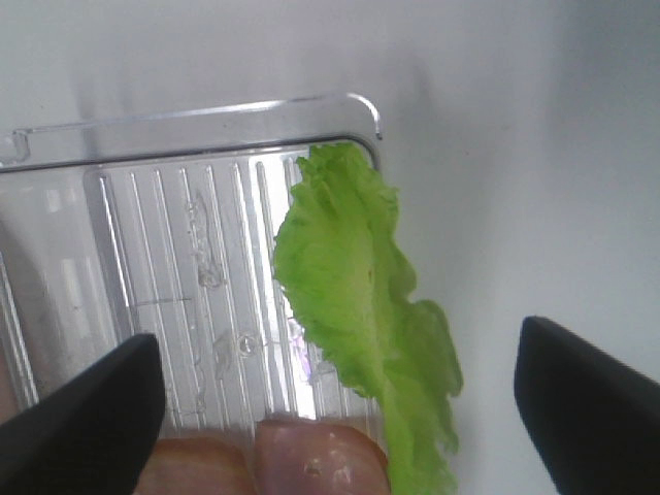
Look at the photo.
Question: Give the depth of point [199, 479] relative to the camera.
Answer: Around 231 mm.

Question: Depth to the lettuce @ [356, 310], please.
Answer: Maybe 197 mm.

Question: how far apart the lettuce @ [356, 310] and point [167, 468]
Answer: ~117 mm

